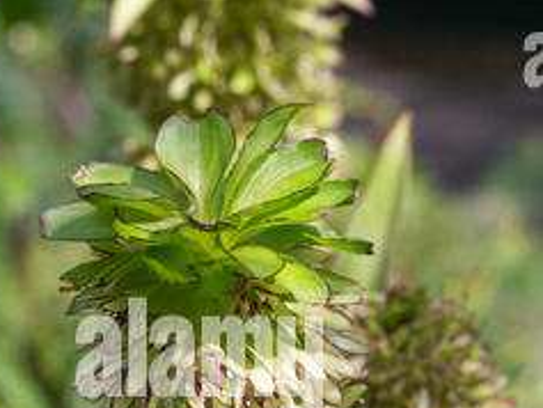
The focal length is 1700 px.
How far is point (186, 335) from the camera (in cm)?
44.4
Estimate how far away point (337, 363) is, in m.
0.454
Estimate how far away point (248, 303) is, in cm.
45.0
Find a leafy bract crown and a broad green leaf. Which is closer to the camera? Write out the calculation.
Leafy bract crown: at (209, 218), depth: about 44.9 cm
Broad green leaf: at (383, 205), depth: about 59.5 cm
Depths: 44.9 < 59.5
Closer: leafy bract crown
